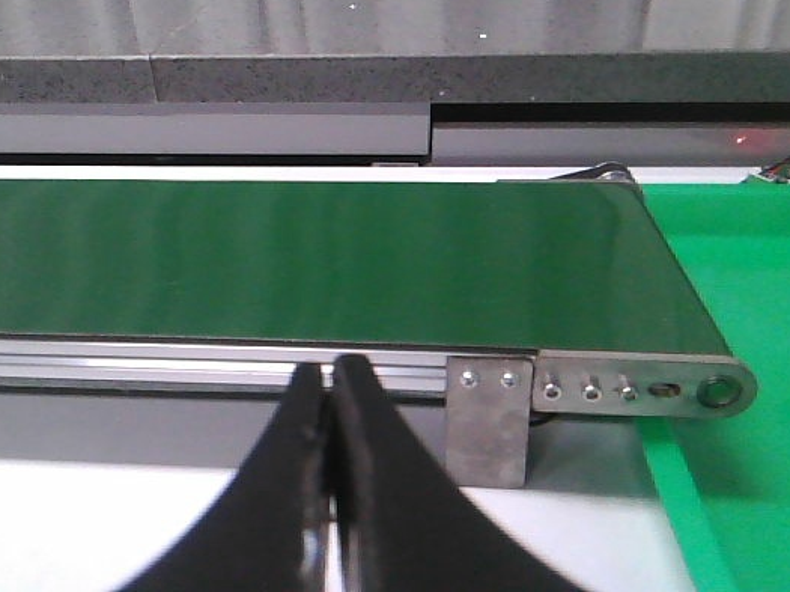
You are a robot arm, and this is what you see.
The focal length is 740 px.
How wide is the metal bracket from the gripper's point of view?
about 3 cm
